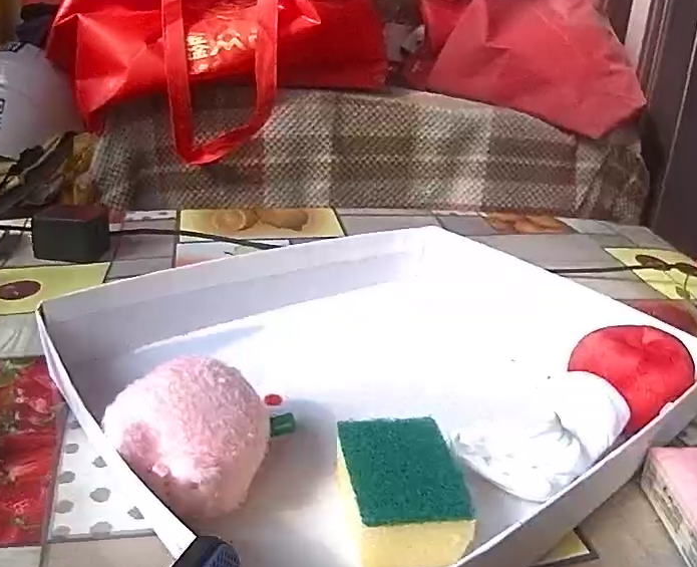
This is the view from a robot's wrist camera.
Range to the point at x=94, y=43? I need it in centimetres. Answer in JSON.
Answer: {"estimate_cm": 63.7}
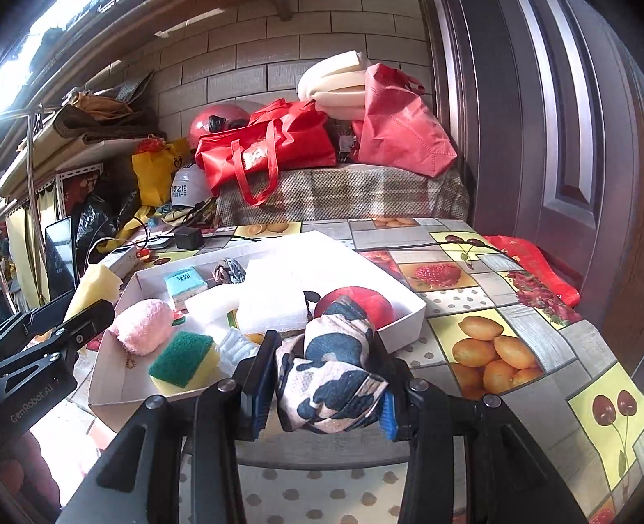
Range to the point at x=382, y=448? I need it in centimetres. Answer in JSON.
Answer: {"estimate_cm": 13.1}
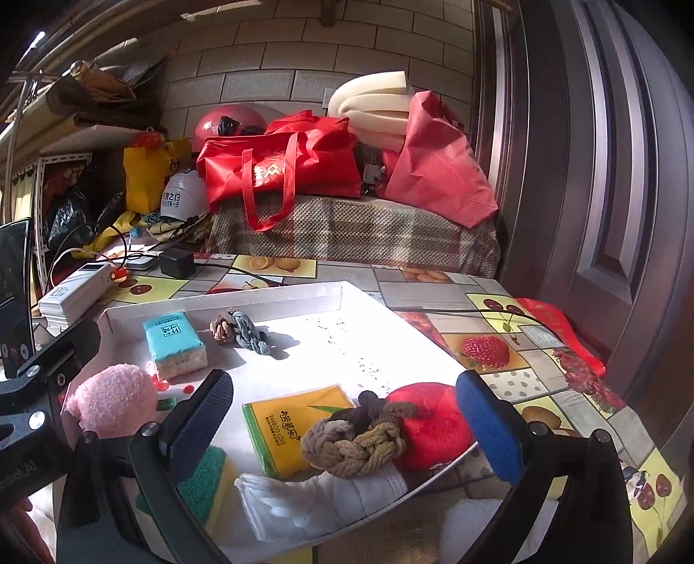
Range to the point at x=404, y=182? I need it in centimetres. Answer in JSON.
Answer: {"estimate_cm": 58.2}
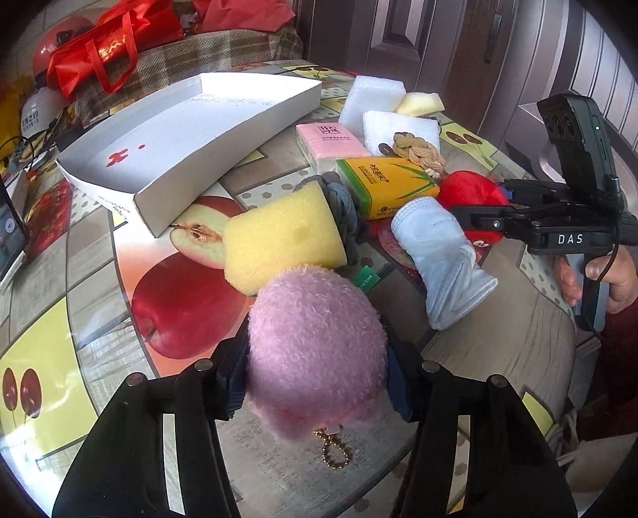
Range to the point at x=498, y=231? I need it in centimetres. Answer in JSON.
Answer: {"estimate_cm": 12.9}
